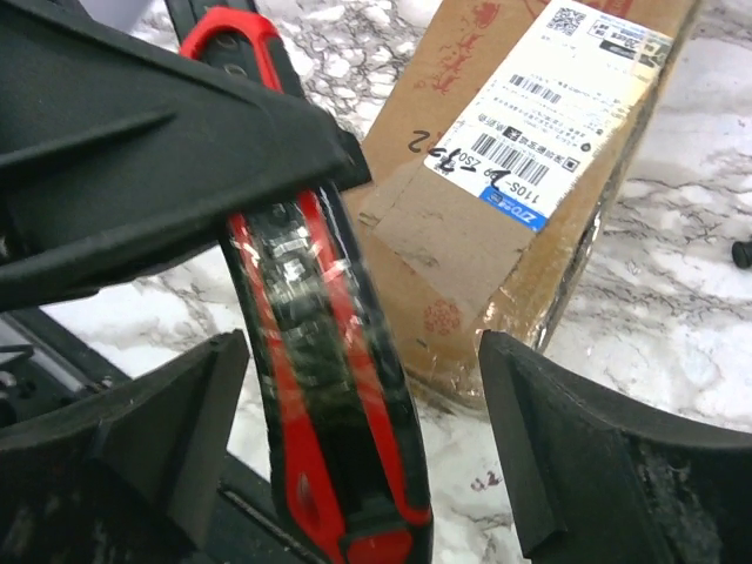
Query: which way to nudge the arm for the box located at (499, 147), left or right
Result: right
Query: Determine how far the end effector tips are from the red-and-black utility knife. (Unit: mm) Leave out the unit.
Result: 44
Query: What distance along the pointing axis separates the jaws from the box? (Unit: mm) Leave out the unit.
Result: 137
